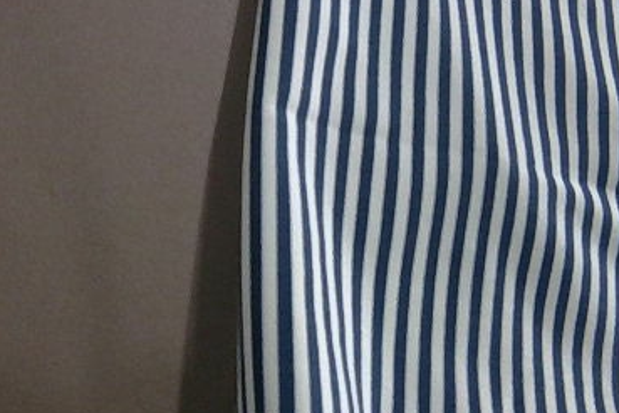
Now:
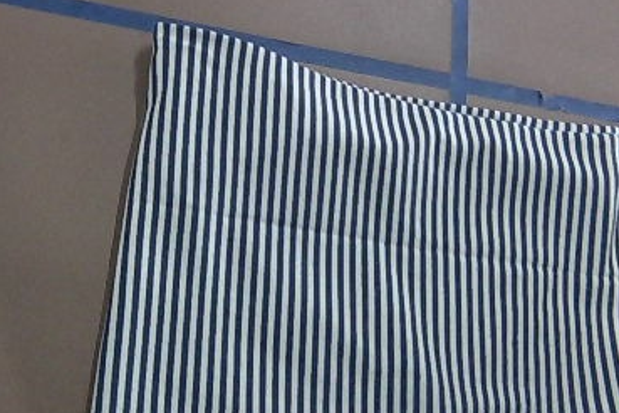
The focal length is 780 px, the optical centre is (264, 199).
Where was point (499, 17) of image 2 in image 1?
out of view
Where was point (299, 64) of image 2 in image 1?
out of view
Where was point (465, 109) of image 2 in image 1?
out of view
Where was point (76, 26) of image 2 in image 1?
out of view
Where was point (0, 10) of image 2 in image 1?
out of view
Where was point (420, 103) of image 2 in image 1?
out of view
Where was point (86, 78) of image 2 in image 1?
out of view
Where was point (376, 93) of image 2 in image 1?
out of view
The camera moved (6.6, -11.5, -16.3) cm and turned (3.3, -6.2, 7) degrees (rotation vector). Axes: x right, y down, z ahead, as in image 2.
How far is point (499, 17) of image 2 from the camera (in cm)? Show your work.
Same point in image 1: out of view, so can't triangulate
Depth by eye: about 44.1 cm
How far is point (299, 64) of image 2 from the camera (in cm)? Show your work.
Same point in image 1: out of view, so can't triangulate
Depth by eye: about 39.8 cm
